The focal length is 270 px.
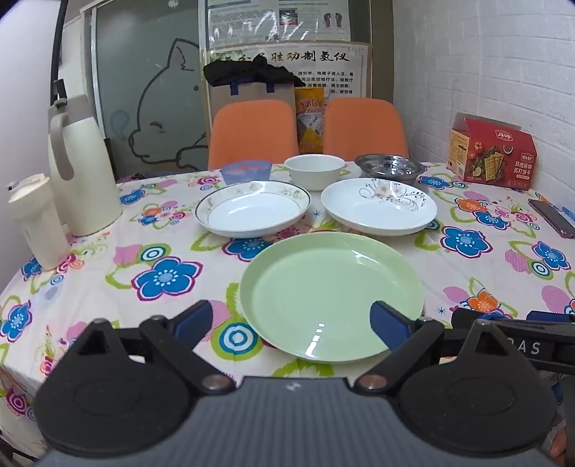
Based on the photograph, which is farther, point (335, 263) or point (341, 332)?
point (335, 263)

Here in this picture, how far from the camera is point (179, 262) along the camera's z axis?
0.319 meters

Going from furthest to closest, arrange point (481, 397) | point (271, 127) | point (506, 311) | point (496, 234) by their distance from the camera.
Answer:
point (271, 127) → point (496, 234) → point (506, 311) → point (481, 397)

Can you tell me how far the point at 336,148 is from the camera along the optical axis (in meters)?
1.018

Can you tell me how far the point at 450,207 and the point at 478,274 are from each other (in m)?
0.193

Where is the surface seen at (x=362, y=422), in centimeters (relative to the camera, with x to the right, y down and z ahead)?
(1.3, 3.6, 4.3)

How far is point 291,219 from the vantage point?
1.116 feet

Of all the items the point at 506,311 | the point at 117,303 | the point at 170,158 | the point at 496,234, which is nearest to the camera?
the point at 506,311

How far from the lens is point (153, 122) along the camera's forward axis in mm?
1364

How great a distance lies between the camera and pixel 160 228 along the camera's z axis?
1.298ft

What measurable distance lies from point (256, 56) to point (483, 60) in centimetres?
111.7

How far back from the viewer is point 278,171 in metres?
0.596

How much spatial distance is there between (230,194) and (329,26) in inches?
51.22

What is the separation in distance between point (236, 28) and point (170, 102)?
1.905 ft

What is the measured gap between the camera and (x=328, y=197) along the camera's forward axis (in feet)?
1.335

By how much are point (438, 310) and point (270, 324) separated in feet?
0.543

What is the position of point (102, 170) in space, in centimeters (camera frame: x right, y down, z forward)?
(-35.3, -12.5, 38.3)

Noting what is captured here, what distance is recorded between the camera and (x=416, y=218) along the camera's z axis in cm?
37.8

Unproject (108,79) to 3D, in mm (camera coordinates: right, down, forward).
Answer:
(-1193, -1006, 1153)

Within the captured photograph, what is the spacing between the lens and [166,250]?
342 millimetres

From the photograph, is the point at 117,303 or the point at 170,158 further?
the point at 170,158

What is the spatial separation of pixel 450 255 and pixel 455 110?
2.715ft
